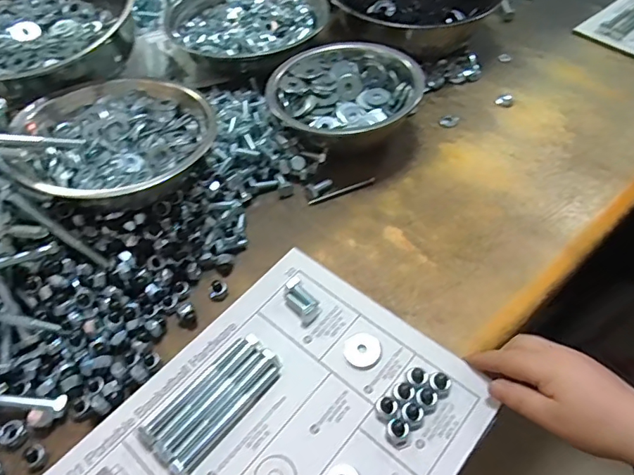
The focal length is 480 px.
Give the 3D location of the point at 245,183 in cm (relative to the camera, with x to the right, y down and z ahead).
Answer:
(-7.9, -6.0, 53.4)

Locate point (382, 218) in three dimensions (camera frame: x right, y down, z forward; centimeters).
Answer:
(6.9, -2.1, 51.9)

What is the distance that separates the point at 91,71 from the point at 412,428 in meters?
0.494

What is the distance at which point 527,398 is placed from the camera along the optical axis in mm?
348

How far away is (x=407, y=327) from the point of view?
0.417 meters

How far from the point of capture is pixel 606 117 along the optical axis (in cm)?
61.9

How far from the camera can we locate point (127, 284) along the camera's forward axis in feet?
1.424

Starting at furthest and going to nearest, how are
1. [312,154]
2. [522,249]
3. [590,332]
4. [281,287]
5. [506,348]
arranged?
[590,332] > [312,154] > [522,249] > [281,287] > [506,348]

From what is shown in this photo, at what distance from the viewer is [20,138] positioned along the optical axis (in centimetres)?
42.0

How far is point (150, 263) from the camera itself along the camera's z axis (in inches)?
17.82

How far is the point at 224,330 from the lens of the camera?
42.2 cm

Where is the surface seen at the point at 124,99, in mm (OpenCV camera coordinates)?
(-203, -146, 503)

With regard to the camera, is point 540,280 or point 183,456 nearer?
point 183,456

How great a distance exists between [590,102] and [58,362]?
0.689 m

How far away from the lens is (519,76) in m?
0.672

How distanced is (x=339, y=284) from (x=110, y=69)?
0.369 m

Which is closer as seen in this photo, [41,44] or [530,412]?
[530,412]

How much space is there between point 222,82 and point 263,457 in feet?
1.591

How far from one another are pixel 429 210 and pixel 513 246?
0.298 feet

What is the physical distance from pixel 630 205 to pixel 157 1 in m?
0.767

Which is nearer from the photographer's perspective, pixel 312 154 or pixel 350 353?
pixel 350 353

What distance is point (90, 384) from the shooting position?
0.397m

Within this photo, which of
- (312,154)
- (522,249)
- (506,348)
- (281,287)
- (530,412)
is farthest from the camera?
(312,154)
